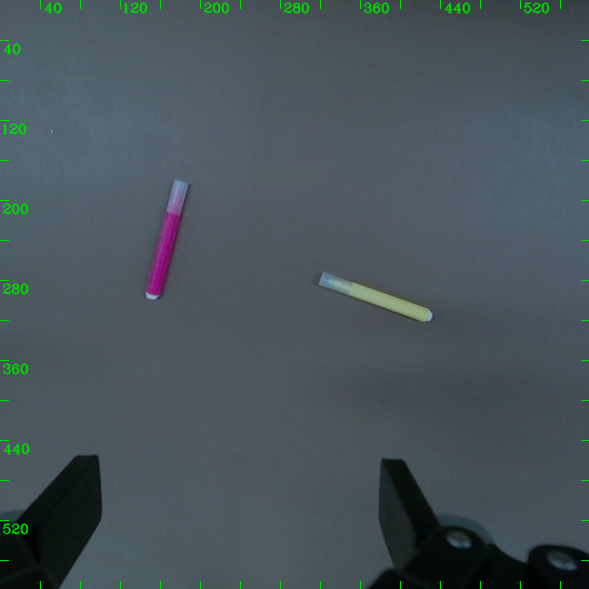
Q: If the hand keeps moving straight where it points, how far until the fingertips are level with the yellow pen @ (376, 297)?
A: 36.7 cm.
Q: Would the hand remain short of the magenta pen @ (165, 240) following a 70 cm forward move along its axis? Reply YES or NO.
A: NO.
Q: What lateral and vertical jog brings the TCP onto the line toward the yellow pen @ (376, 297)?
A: Right by 12.4 cm, up by 1.6 cm.
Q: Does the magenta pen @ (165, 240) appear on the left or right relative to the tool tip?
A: Left.
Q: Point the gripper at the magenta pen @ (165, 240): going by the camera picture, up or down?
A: Up.
